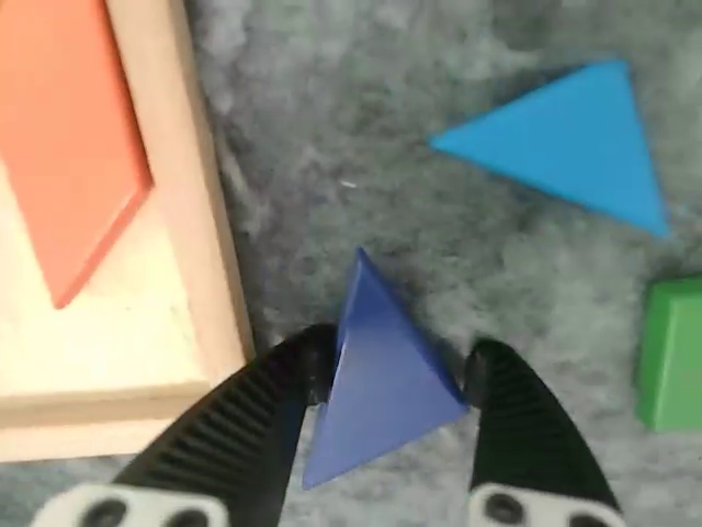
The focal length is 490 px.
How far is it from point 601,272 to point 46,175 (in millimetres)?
112

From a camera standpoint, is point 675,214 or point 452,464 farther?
point 452,464

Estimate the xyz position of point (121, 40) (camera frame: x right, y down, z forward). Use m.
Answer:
(-0.040, -0.037, 0.082)

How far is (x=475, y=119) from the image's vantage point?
0.087 m

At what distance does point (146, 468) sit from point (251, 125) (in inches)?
2.47

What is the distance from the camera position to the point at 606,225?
0.102 meters

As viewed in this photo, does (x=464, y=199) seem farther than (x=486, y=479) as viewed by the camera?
Yes

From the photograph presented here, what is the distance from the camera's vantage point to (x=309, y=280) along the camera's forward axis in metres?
0.110

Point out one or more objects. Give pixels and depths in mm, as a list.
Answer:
- light blue triangle (569, 143): 86 mm
- dark blue triangle (378, 374): 110 mm

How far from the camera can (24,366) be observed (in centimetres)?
11.9

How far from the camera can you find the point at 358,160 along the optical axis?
9.8 cm

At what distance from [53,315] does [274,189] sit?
0.060 metres

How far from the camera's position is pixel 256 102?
0.308ft

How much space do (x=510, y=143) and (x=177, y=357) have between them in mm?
87

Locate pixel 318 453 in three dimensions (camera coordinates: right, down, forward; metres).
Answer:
(-0.010, 0.045, 0.118)

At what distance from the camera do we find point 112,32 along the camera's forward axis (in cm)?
8.2

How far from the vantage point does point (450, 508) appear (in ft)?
0.454

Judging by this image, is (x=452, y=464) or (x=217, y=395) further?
(x=452, y=464)
